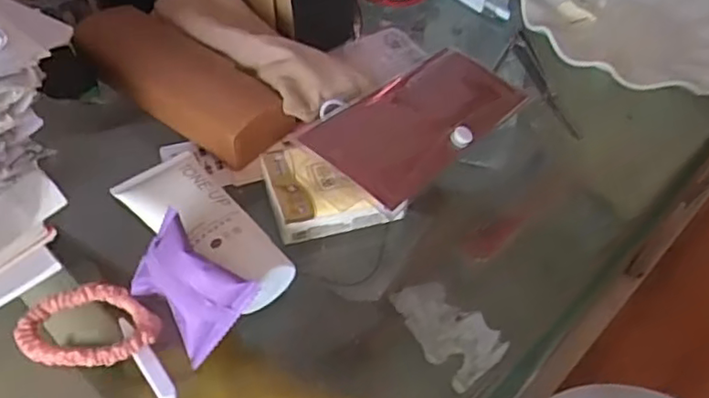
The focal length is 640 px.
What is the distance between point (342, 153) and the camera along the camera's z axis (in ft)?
1.225

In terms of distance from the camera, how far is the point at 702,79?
0.445 metres

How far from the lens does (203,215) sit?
352 millimetres

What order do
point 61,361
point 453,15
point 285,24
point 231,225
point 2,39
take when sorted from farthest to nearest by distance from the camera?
point 453,15 > point 285,24 > point 231,225 > point 61,361 > point 2,39

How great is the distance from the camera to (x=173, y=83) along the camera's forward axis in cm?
40.4

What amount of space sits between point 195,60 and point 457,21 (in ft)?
1.502

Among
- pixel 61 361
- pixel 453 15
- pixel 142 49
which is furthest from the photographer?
pixel 453 15

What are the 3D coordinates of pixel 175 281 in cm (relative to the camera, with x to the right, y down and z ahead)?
(-8.6, 4.0, 31.0)

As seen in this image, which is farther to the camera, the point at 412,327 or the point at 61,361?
the point at 412,327

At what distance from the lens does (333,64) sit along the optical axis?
1.408ft

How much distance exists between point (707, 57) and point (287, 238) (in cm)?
33.6

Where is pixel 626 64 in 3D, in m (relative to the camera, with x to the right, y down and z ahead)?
(0.211, -0.104, 0.497)

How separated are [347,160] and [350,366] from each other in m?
0.346

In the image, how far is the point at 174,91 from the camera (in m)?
0.403

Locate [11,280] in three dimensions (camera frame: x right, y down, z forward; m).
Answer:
(-0.183, 0.044, 0.342)

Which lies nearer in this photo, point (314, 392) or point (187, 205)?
point (187, 205)

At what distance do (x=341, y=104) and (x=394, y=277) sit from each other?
30.2 cm

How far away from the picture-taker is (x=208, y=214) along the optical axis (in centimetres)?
35.3

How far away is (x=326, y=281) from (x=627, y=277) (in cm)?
46.9

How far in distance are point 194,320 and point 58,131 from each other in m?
0.379

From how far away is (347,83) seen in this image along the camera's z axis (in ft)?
1.407

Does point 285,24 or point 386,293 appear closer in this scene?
point 285,24

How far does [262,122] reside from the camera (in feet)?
1.286
